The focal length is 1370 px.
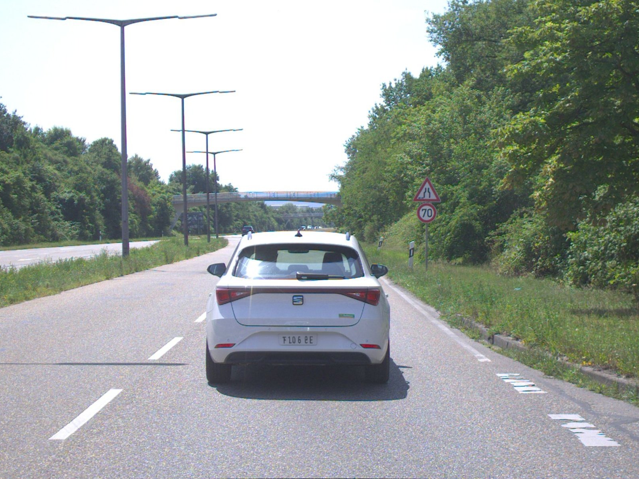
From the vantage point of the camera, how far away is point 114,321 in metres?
21.3

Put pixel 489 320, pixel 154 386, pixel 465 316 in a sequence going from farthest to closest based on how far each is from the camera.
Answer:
1. pixel 465 316
2. pixel 489 320
3. pixel 154 386

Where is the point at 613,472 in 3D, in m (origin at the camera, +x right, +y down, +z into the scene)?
(1.84, 1.45, 8.61)

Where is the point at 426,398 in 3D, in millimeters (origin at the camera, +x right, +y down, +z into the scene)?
(947, 1406, 12160)

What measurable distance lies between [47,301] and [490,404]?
1681cm

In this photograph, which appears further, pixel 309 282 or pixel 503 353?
pixel 503 353

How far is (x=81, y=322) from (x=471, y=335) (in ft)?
20.6

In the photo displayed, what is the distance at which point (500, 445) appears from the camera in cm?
958

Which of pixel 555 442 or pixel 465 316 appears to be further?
pixel 465 316

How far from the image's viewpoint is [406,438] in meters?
9.99

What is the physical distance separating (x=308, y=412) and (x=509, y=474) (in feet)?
10.3

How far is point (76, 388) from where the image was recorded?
41.8 feet

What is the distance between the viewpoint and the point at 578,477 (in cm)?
837

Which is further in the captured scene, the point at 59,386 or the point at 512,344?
the point at 512,344

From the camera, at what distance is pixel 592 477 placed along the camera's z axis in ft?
27.4

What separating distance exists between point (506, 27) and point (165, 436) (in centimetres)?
4875

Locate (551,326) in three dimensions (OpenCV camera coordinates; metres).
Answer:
(2.93, 1.09, 17.35)

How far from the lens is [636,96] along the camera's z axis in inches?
807

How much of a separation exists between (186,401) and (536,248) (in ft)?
91.6

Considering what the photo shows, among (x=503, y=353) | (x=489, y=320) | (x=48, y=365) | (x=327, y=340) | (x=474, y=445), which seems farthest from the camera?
(x=489, y=320)

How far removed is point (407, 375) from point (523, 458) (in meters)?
5.10

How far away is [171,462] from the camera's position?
8.86 m

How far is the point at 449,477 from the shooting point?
27.4ft
